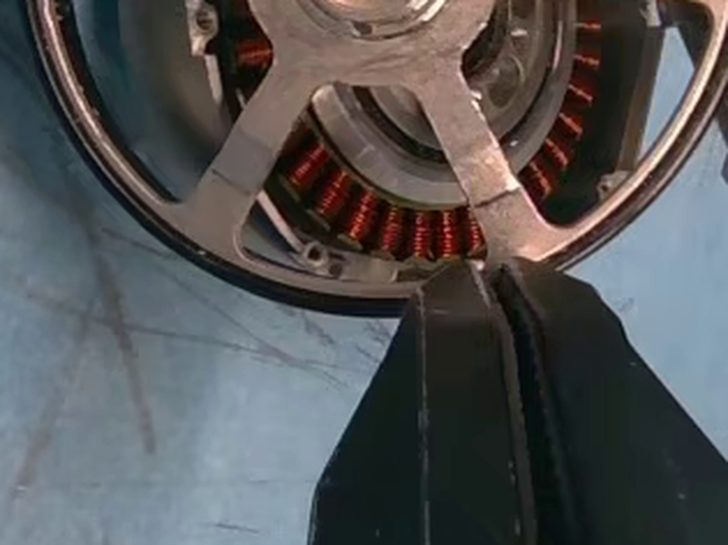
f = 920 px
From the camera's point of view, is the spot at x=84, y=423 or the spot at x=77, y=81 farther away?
The spot at x=84, y=423.
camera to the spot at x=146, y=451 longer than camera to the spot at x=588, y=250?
Yes.
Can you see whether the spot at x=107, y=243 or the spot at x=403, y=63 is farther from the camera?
The spot at x=107, y=243.
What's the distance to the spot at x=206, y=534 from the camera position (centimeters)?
17.7 centimetres.
